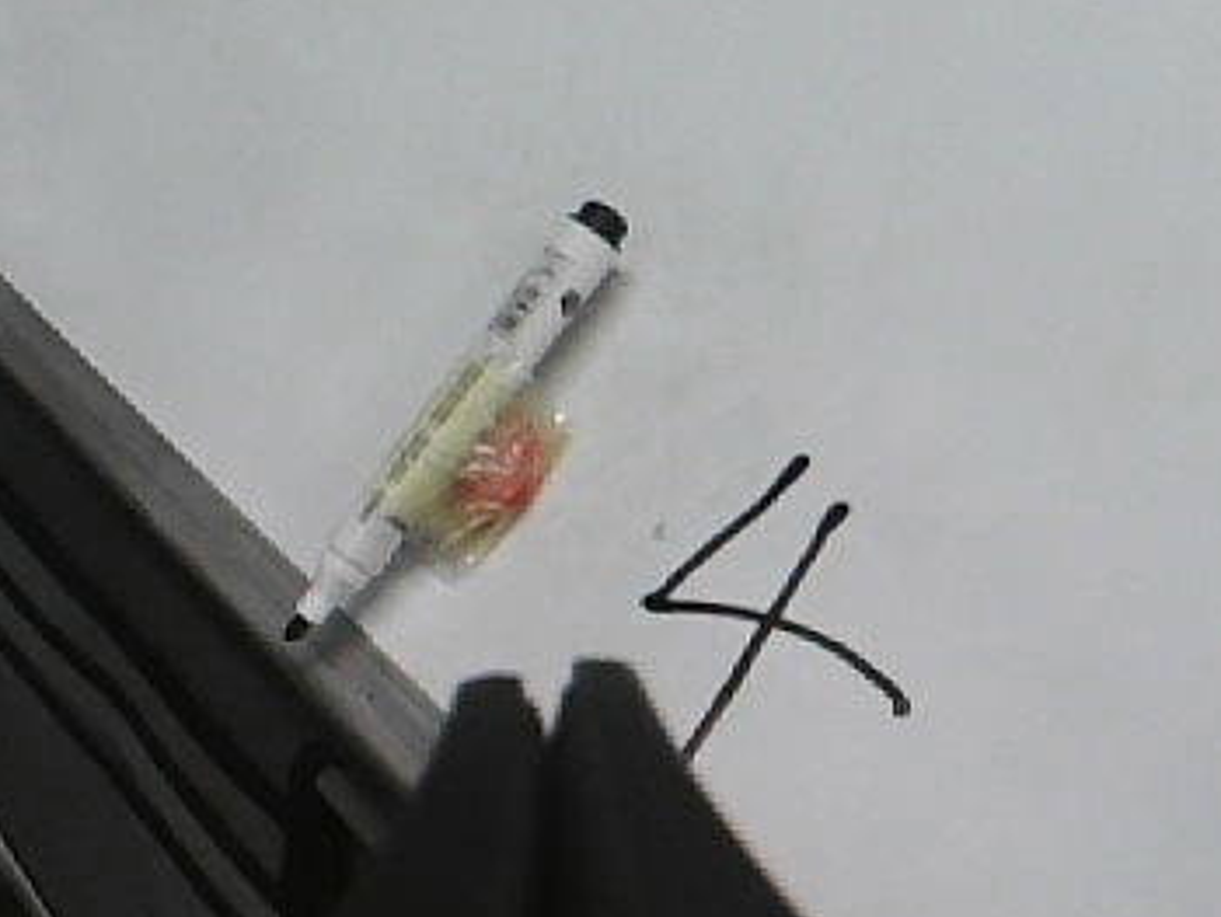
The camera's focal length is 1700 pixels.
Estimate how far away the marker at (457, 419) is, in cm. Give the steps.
True size ≈ 12.9 cm
Endpoints: (293, 639), (613, 212)
Size in the image = √((613 - 293)² + (639 - 212)²) = 534 px
Distance from the camera = focal length × true size / size in the image = 1700 × 12.9 / 534 = 41.1 cm
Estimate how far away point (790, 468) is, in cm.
38.3
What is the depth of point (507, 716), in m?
0.10
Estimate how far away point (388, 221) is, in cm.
48.8
